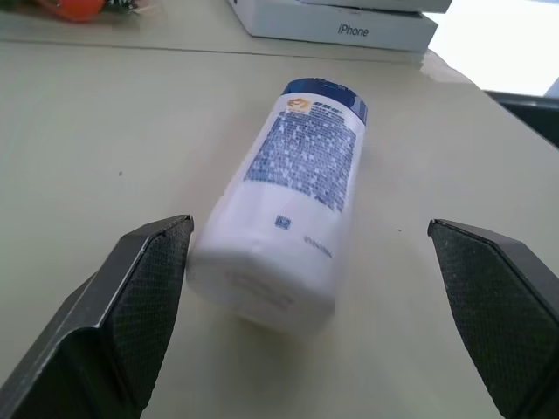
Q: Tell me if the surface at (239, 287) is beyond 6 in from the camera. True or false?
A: False.
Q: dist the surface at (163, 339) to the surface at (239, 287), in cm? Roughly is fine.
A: 2 cm.
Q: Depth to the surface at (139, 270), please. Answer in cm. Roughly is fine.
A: 7 cm.
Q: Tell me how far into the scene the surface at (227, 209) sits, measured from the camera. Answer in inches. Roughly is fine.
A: 4 in.
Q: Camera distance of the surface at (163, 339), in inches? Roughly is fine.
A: 3 in.
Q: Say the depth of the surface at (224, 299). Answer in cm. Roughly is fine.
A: 10 cm.
